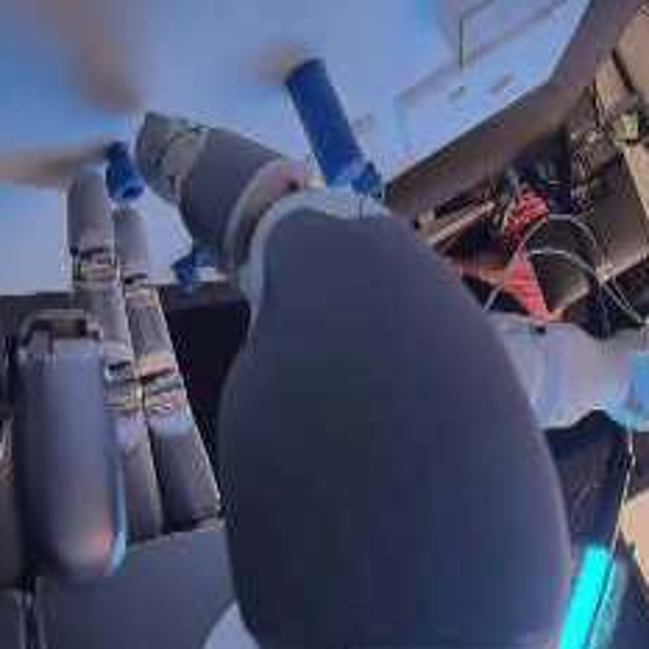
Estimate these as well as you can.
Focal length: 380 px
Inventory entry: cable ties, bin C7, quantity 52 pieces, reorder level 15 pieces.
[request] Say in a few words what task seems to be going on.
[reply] A robotic hand handling blue pegs
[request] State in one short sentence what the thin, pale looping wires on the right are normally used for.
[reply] Wires like these are normally used to carry electrical power or signals.
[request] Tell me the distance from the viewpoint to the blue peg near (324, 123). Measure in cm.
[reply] 12.7
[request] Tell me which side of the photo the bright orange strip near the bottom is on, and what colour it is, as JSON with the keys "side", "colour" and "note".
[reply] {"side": "right", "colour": "cyan", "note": "The bright strip near the bottom is cyan, not orange."}
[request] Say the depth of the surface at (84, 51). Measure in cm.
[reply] 7.6
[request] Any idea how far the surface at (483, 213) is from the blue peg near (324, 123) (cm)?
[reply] 176.1
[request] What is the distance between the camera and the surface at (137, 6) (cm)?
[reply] 7.5
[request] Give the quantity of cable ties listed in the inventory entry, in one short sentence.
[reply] The entry lists 52 pieces of cable ties.
